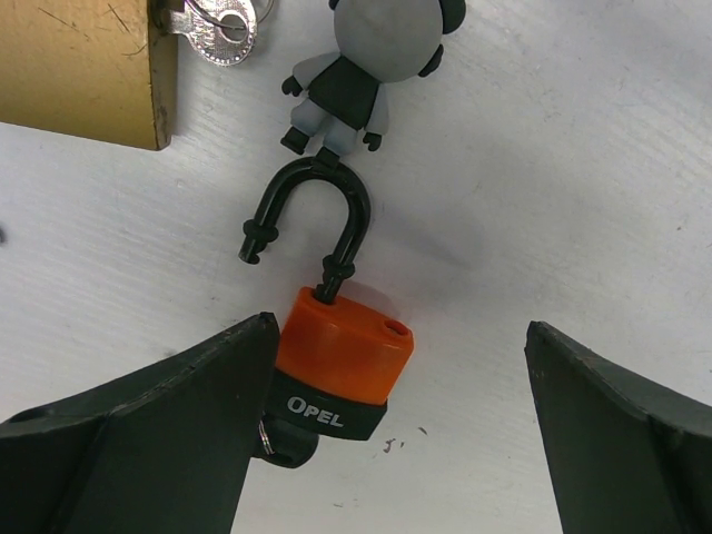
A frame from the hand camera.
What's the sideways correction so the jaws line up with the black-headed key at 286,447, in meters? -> left 0.042
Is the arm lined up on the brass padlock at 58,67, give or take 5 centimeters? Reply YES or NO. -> NO
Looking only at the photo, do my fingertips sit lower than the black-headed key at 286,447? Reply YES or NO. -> NO
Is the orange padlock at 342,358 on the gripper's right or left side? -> left
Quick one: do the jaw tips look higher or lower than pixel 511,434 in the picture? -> higher
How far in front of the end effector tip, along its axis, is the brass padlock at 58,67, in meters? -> 0.025
